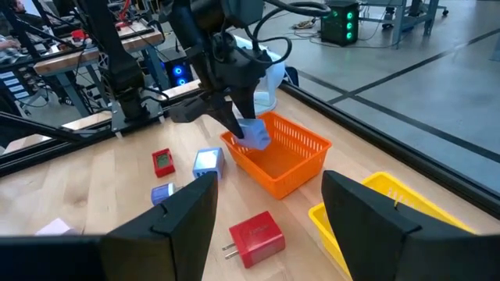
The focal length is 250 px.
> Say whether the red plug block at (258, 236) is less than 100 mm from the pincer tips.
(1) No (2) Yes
(1)
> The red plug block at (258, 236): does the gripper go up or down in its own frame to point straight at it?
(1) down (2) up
(1)
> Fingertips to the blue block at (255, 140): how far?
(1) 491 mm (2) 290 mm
(2)
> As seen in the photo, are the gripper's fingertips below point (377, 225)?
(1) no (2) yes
(1)
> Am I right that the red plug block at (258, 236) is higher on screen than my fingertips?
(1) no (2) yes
(1)
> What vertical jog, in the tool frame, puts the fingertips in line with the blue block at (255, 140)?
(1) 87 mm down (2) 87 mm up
(1)
